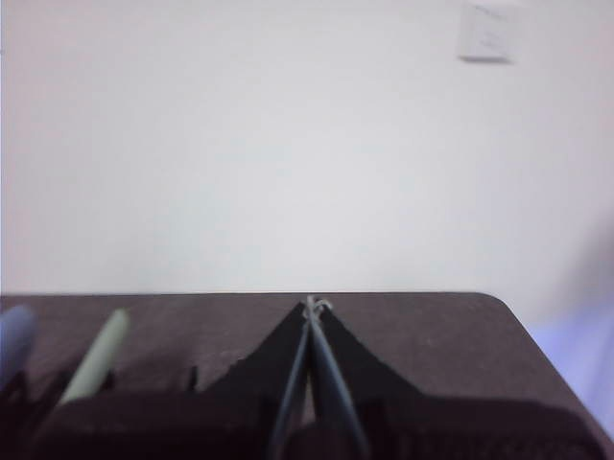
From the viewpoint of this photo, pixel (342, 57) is 0.734 metres away.
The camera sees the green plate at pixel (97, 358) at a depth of 0.491 metres.
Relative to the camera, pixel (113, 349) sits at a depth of 0.514 metres.
